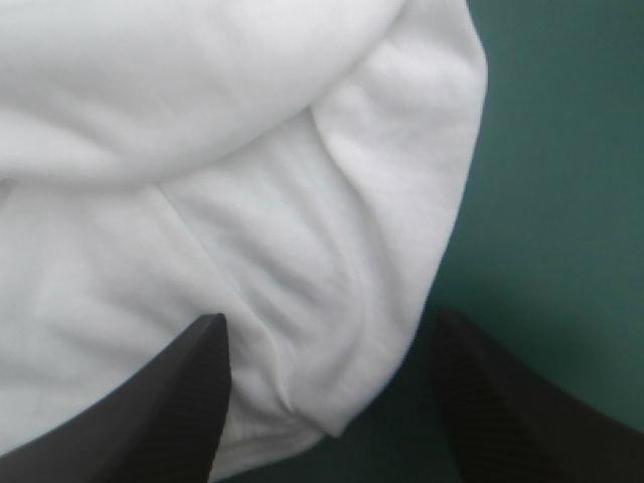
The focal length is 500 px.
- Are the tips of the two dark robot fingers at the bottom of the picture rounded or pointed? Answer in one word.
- Rounded
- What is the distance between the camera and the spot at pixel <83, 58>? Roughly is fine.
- ~11 centimeters
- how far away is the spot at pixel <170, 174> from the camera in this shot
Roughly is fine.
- ~12 centimeters
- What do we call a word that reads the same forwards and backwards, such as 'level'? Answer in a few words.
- A palindrome
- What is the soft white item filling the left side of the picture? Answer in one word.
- Cloth
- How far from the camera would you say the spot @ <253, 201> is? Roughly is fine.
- ~12 centimeters
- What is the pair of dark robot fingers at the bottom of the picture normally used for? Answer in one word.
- Gripping
